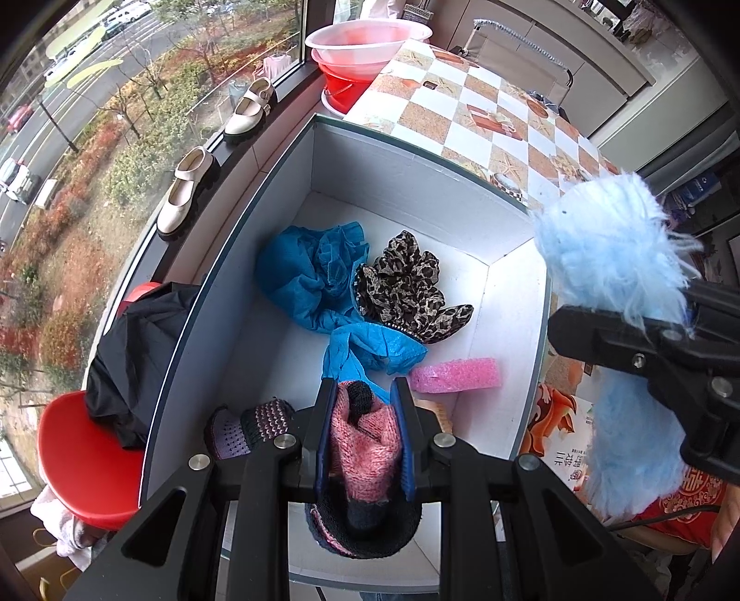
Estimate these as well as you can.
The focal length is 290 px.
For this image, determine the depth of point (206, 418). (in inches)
7.2
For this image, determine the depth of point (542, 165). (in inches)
13.1
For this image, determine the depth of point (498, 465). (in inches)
2.7
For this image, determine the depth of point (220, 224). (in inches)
30.0
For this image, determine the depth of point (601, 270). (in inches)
2.4
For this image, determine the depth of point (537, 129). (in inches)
14.0
